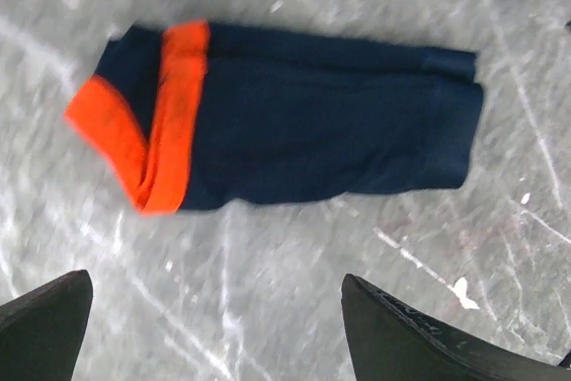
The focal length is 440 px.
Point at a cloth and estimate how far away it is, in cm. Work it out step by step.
Position in the image: (261, 117)
Edges: (72, 124), (481, 97)
Apparent span = sqrt((481 - 72)**2 + (124 - 97)**2) = 410 px
Real span ~ 23.7 cm
Depth = focal length * real span / apparent span = 440 * 23.7 / 410 = 25.4 cm
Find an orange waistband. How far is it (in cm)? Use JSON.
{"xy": [149, 162], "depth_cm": 25.2}
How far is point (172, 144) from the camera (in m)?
0.25
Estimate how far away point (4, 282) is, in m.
0.28
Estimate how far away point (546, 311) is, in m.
0.35
